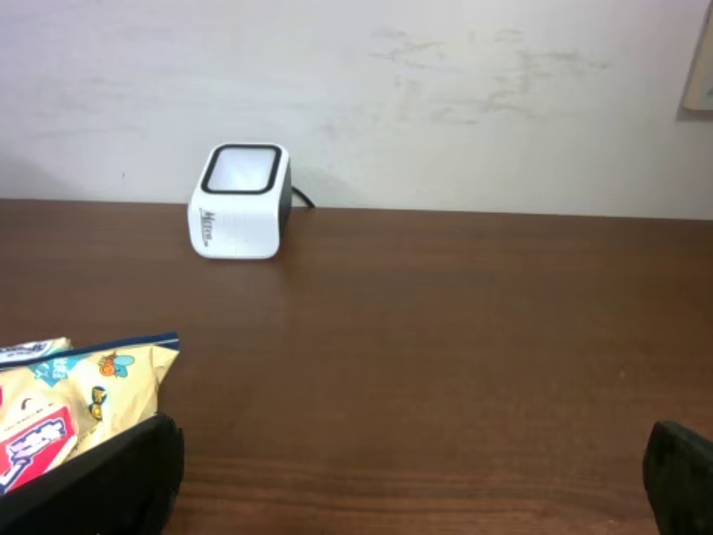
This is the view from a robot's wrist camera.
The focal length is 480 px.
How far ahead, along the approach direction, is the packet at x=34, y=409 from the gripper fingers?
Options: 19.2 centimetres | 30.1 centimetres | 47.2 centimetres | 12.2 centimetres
12.2 centimetres
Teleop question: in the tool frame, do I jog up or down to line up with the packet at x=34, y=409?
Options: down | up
down
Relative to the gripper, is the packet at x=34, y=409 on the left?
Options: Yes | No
Yes
